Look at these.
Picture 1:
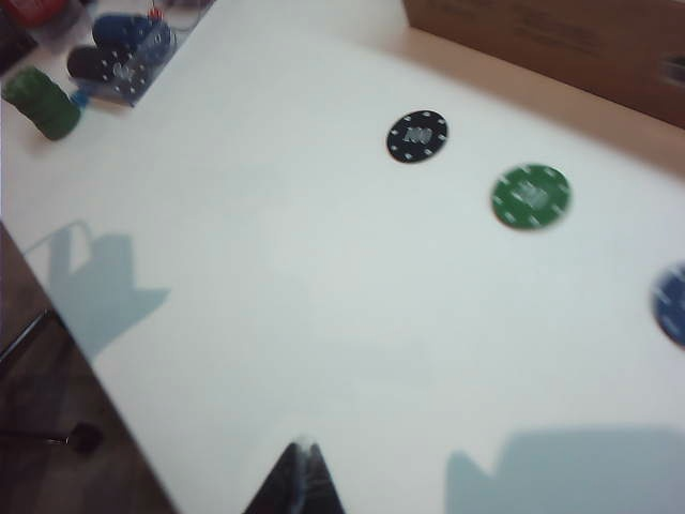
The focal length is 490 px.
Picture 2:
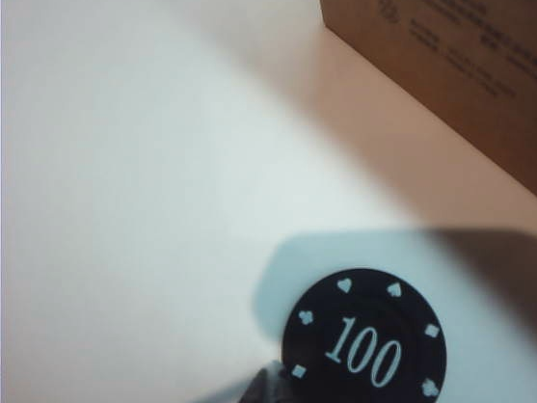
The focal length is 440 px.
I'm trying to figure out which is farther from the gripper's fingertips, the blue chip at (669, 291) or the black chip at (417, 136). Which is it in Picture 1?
the black chip

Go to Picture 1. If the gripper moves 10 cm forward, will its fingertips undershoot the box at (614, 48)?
yep

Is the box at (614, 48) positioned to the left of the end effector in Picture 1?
nope

